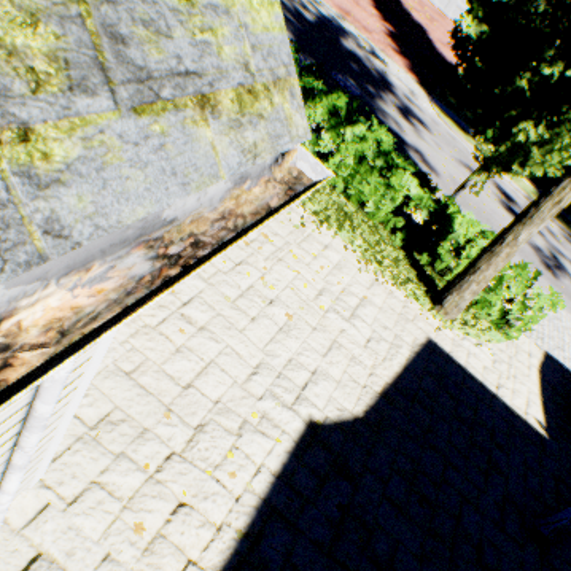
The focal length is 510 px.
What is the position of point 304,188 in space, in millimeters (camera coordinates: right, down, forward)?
(103, -501, 2831)

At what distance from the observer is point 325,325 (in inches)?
313

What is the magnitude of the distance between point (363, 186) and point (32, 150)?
34.7 feet

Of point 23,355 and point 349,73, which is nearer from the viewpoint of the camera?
point 23,355

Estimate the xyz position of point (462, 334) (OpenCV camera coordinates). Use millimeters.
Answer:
(3600, 1053, 10346)

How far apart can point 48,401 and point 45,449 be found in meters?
1.44

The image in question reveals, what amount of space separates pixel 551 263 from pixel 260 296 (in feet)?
45.8

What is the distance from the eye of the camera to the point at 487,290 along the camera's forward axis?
11.2 metres

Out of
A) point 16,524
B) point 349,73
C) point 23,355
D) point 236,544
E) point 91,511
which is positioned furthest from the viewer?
point 349,73

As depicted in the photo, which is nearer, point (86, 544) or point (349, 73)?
point (86, 544)

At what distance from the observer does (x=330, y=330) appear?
26.1 ft

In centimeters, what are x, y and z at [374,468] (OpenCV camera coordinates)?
(116, 239, 634)

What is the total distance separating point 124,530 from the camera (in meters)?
4.17

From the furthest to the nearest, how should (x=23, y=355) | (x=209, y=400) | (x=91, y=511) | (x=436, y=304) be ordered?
1. (x=436, y=304)
2. (x=209, y=400)
3. (x=91, y=511)
4. (x=23, y=355)

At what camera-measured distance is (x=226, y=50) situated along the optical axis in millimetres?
2104

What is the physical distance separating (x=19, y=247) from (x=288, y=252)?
7738 millimetres

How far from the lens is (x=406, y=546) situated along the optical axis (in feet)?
18.7

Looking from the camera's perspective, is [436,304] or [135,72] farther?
[436,304]

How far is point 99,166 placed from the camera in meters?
1.43

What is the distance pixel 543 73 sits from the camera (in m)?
12.3

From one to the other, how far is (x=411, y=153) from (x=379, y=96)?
383 cm

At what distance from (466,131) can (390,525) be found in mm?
22216

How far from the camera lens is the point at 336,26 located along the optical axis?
23866mm
